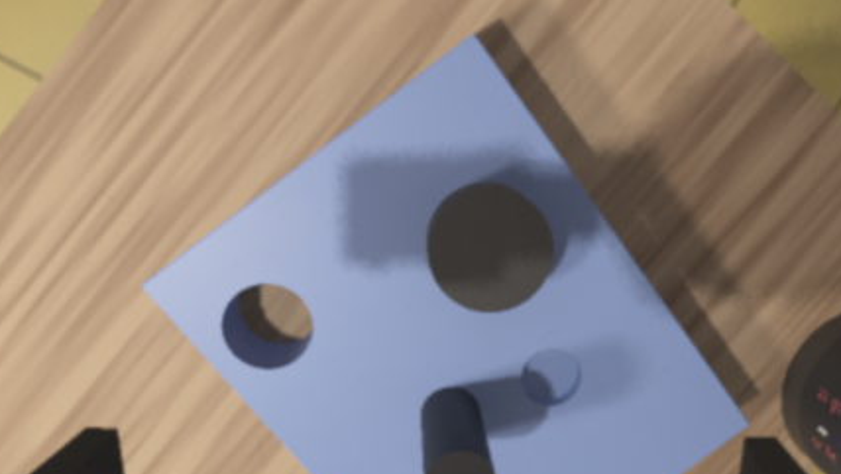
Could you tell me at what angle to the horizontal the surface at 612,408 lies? 0°
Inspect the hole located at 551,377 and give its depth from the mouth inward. 0.6 cm
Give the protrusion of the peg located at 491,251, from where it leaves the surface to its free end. 1.7 cm
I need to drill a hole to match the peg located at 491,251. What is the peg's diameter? 3.9 cm
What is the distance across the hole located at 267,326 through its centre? 2.9 cm
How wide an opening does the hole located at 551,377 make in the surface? 2.1 cm
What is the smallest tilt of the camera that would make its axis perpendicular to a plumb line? 80°
